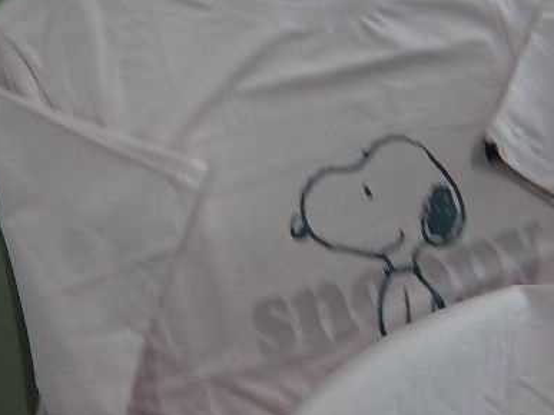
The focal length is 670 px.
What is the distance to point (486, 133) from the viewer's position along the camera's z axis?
47.8cm

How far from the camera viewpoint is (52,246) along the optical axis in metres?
0.400

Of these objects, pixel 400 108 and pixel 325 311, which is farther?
pixel 400 108

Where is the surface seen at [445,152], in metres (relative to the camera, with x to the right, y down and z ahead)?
(0.115, -0.038, 0.469)

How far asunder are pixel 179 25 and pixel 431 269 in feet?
0.767

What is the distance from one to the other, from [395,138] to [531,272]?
0.421 feet

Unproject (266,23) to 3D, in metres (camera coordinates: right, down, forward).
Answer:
(-0.007, -0.126, 0.452)

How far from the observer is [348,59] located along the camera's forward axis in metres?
0.462

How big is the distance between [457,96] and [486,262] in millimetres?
116

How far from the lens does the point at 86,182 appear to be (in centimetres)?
41.0

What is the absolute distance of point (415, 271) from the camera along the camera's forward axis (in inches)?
17.80

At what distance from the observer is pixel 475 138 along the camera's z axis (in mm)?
476

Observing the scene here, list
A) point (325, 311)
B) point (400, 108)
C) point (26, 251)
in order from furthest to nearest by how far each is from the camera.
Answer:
1. point (400, 108)
2. point (325, 311)
3. point (26, 251)

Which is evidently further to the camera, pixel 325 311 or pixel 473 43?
pixel 473 43

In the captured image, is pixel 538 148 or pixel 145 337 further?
pixel 538 148

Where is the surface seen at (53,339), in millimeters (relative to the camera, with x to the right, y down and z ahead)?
(-134, 80, 393)

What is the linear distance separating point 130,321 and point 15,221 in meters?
0.094

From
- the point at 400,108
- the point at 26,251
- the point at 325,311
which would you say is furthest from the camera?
the point at 400,108

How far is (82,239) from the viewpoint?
1.327 ft

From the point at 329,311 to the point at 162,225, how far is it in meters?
0.120

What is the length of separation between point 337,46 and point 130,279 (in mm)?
211

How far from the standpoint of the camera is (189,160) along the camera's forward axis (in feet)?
1.401

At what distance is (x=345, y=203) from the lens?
17.61 inches
